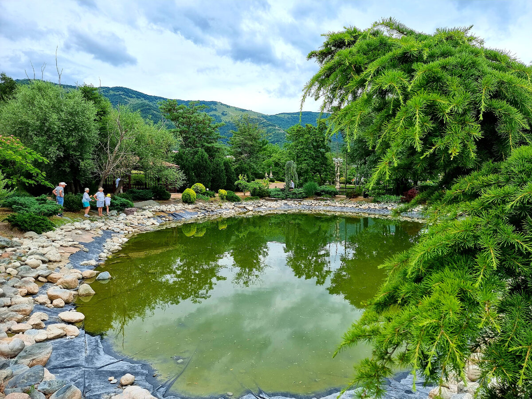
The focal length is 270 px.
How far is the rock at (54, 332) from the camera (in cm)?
429.3
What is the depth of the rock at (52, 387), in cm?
303.3
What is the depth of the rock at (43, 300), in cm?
533.2
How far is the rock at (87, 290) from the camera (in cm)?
603.9
